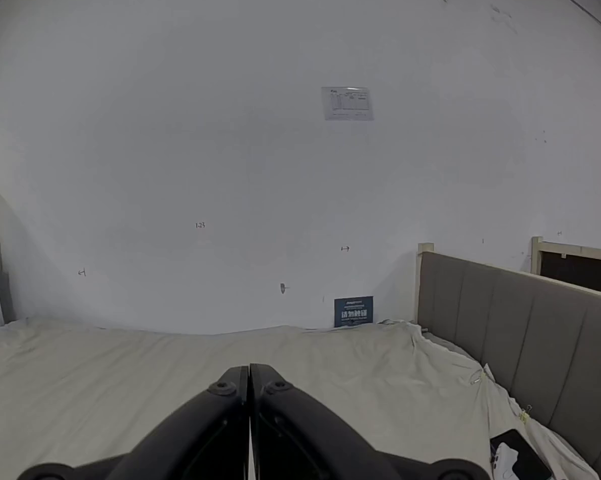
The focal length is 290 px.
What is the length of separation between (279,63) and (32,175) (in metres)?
1.43

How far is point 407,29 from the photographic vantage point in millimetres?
1184

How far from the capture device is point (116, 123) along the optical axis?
1.09m

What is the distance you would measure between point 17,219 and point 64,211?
0.40 metres

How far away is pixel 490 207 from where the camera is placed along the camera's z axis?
4.201 feet

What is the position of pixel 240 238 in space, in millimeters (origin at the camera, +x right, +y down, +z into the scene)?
(-250, -4, 1184)

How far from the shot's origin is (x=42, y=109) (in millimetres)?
1030

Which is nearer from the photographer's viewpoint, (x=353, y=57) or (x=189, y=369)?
(x=189, y=369)

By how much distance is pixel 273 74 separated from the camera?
1151mm

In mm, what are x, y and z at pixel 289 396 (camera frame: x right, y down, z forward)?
(-2, 48, 79)

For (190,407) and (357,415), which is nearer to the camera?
(190,407)

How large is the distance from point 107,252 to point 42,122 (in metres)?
0.88

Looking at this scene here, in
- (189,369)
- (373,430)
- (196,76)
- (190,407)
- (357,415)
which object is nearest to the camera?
(190,407)

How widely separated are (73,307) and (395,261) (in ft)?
5.23

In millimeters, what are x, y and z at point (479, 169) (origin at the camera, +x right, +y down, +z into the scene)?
(914, -347, 1262)

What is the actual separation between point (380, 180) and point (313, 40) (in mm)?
735

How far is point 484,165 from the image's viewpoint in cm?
126.3

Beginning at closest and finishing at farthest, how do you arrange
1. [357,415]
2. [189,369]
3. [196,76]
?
[357,415]
[189,369]
[196,76]

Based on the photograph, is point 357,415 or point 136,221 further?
point 136,221

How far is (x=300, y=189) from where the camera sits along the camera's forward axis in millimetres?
1196

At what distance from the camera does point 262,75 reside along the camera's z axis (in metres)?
1.15

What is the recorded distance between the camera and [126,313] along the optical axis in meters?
1.15

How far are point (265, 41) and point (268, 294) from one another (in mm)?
1173
